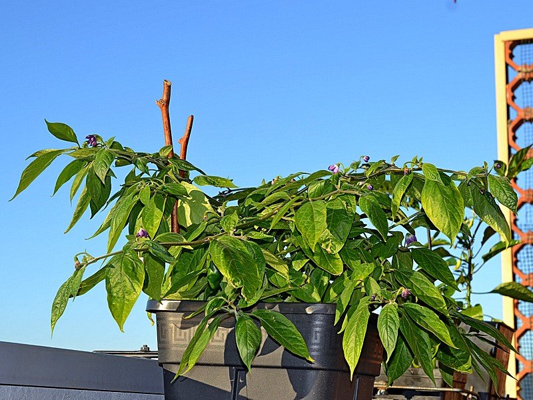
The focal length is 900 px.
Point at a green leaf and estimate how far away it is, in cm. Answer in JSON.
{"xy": [123, 285], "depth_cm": 105.8}
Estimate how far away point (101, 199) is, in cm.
123.8
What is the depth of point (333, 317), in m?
1.117
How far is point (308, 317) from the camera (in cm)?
111.7
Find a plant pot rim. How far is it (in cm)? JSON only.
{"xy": [260, 306], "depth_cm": 112.8}
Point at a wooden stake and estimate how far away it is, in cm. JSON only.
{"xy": [168, 139], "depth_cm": 135.5}
